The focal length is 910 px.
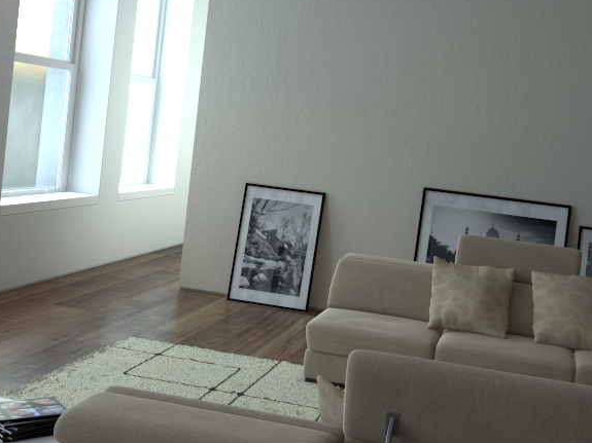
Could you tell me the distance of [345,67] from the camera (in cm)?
751

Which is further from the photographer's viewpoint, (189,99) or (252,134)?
(189,99)

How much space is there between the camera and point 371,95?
7.47 m

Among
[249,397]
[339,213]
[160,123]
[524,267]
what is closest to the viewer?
[249,397]

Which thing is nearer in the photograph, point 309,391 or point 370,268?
point 309,391

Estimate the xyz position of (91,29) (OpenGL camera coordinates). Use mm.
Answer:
(-1874, 1765, -8387)

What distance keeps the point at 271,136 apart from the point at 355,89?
82cm

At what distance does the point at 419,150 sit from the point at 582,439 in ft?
16.9

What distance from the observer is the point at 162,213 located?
32.7 feet

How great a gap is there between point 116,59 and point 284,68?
175 cm

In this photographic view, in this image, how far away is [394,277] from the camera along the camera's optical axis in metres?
5.92

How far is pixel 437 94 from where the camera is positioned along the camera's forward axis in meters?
7.33

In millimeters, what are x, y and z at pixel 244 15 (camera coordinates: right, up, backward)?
(-437, 1749, -7702)

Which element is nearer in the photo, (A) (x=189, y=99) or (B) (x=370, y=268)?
(B) (x=370, y=268)

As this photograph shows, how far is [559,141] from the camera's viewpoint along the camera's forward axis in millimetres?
7111

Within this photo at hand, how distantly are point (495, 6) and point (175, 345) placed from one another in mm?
3645

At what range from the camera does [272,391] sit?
5256 mm

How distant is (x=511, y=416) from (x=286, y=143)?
5441 millimetres

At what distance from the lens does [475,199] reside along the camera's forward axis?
23.9ft

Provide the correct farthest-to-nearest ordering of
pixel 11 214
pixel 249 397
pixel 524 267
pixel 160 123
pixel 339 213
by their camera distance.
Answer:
pixel 160 123, pixel 339 213, pixel 11 214, pixel 524 267, pixel 249 397

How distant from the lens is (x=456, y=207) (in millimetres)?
7326

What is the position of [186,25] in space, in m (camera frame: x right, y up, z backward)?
(-1.20, 2.17, -10.02)

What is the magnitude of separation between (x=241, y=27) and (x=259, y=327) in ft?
8.49
